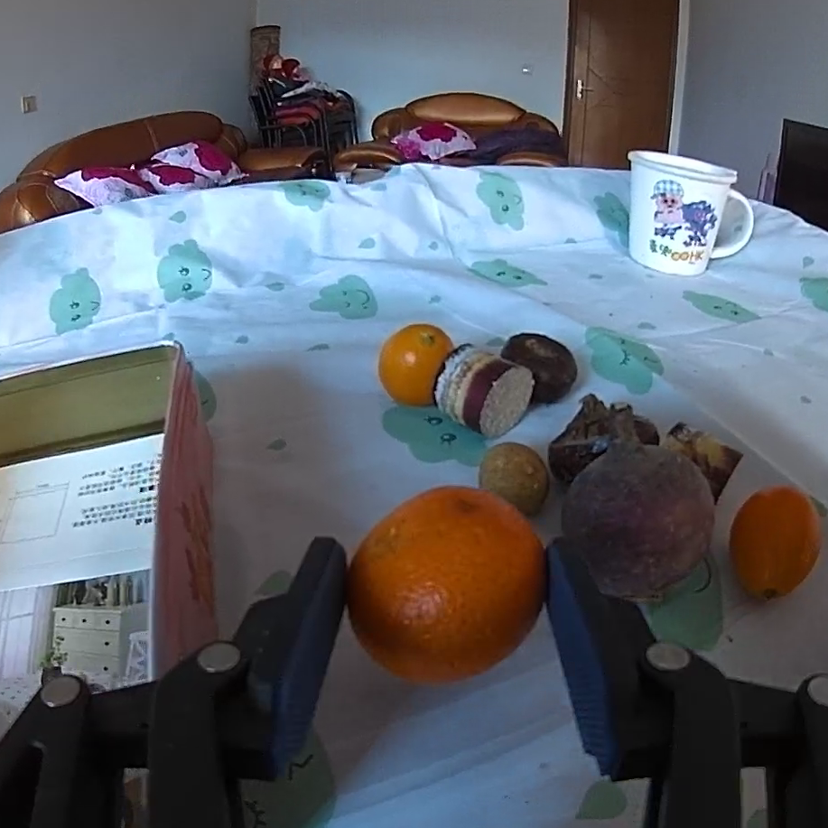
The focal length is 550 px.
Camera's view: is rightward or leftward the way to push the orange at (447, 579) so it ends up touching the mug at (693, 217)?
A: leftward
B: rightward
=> B: rightward
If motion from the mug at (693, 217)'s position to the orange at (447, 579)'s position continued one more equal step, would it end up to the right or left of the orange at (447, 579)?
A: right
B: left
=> B: left
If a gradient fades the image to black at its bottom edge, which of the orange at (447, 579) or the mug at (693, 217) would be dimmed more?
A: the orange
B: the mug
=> A: the orange
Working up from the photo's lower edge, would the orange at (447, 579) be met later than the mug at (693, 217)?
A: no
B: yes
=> A: no
